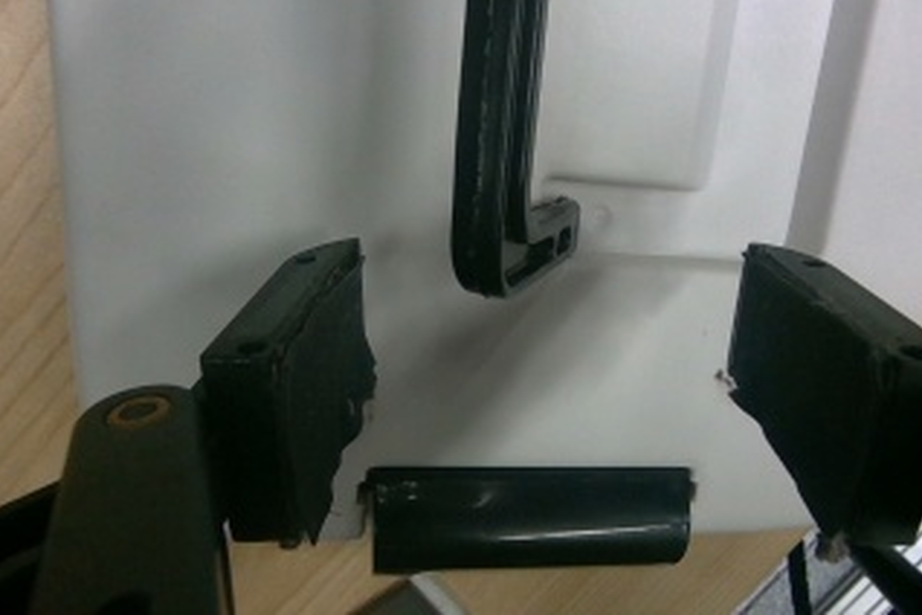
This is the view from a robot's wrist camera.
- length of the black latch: 6.7 centimetres.
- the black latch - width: 2.1 centimetres.
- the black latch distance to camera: 13.1 centimetres.
